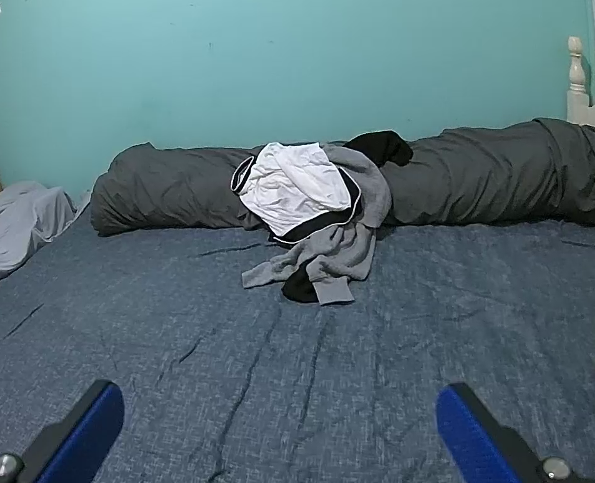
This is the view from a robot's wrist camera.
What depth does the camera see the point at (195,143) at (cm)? About 141.3 centimetres.
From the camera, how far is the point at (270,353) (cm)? 68.3 centimetres.
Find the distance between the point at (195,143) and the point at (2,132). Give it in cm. Straight line: 115.7 centimetres.
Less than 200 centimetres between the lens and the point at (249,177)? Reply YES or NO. YES.
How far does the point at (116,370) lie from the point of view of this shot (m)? Close to 0.658 metres.
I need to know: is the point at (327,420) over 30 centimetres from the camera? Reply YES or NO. YES.
